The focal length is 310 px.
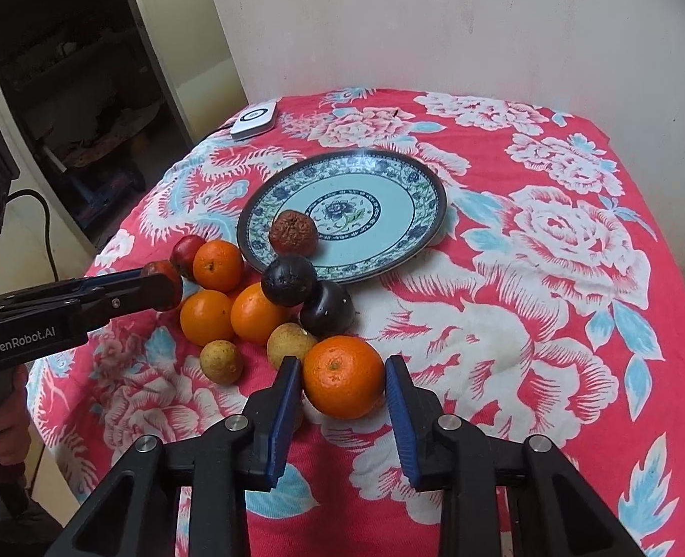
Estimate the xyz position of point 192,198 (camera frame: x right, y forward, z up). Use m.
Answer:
(-0.159, 0.291, 0.085)

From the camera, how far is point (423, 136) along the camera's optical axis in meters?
0.284

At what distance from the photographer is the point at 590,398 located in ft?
0.351

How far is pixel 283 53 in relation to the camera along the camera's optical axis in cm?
37.8

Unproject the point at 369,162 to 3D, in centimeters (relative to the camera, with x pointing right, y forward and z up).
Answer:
(2.3, 24.8, 9.8)

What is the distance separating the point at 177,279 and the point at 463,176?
22.7cm

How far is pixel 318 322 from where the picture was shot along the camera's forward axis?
5.72 inches

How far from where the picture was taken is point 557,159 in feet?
0.768

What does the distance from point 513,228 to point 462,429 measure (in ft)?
0.527

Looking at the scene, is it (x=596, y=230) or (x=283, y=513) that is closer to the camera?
(x=283, y=513)

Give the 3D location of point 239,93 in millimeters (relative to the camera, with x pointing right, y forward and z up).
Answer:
(-571, 1407, 1021)

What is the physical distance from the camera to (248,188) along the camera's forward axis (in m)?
0.277

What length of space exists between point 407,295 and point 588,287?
11.8cm

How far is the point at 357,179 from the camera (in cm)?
24.3

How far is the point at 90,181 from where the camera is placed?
1.821 metres

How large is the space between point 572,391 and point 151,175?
2.218 m

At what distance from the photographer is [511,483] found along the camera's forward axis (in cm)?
5.9

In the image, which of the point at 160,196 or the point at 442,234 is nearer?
the point at 442,234

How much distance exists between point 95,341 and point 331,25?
1.542 ft

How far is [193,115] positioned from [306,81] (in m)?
1.198

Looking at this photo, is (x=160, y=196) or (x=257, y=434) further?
(x=160, y=196)

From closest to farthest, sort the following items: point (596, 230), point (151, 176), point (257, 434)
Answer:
point (257, 434) → point (596, 230) → point (151, 176)

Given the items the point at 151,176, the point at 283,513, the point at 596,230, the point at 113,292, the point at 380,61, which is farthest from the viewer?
the point at 151,176
